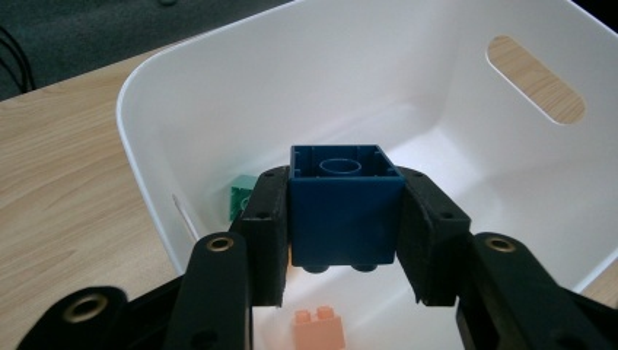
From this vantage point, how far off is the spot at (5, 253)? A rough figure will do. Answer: 0.24 m.
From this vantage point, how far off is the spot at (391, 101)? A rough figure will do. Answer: 0.31 m.
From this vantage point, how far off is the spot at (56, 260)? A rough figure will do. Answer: 0.24 m.
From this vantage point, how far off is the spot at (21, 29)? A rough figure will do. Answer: 1.14 m.
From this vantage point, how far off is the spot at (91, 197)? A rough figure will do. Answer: 0.27 m.
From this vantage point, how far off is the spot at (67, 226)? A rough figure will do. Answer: 0.25 m.
